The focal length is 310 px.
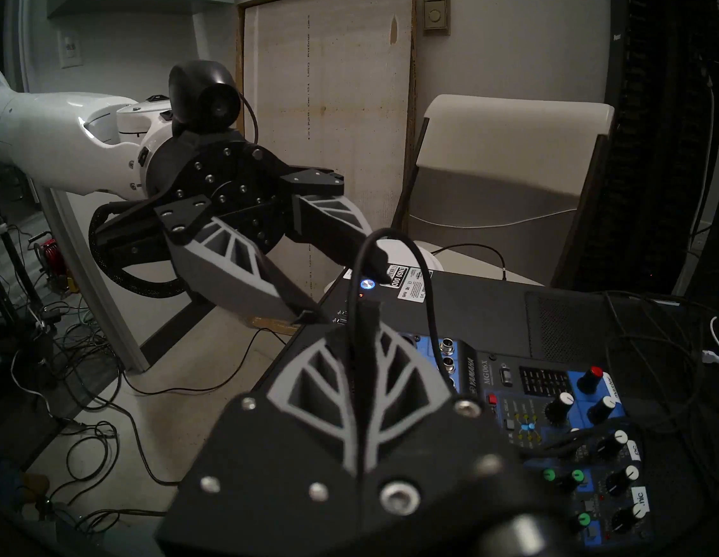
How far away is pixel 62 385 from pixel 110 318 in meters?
0.424

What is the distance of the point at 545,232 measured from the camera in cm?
105.9

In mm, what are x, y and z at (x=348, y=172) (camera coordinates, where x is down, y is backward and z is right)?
(-355, -1010, -36)

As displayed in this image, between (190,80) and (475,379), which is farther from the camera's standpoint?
(475,379)

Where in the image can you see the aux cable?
(430, 306)

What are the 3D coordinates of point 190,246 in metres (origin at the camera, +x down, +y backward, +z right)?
(-0.013, -0.122, -0.069)

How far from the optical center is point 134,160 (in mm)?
220

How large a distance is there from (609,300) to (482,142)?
590mm

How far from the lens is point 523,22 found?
754mm

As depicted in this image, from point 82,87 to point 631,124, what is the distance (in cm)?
158.0

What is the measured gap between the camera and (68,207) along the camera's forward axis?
757mm

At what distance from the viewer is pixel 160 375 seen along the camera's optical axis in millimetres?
1082

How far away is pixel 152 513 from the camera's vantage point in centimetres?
68.4

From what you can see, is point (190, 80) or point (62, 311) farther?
point (62, 311)

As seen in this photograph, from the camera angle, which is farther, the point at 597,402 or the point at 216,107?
the point at 597,402

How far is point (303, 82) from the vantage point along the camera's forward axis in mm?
947

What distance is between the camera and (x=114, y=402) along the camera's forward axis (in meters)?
0.964

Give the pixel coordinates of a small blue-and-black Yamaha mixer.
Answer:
(561, 417)

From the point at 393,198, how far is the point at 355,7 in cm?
60.6
